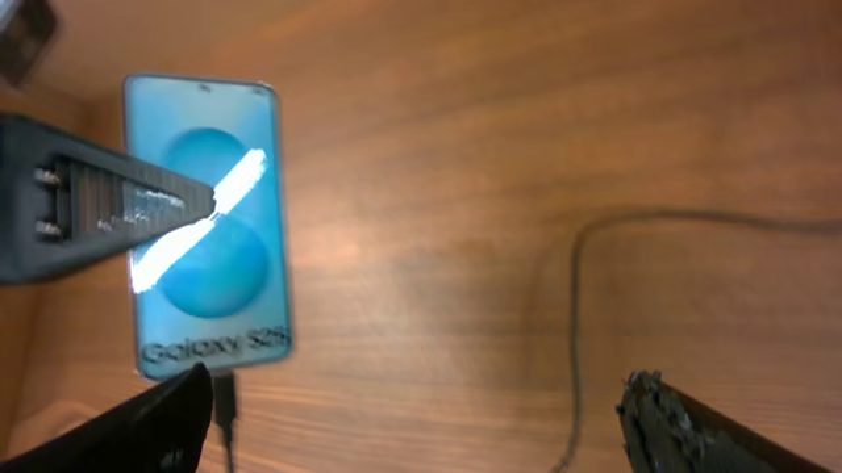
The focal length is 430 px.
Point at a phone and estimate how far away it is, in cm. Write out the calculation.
Position in the image: (208, 275)
Edge pixels: (196, 79), (215, 370)
Apparent size = √((215 − 196)² + (370 − 79)²) = 292 px
True size ≈ 14.2 cm
Distance from the camera = focal length × true size / apparent size = 430 × 14.2 / 292 = 20.9 cm
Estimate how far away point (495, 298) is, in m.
0.391
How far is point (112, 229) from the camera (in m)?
0.180
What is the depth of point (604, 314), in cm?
34.8
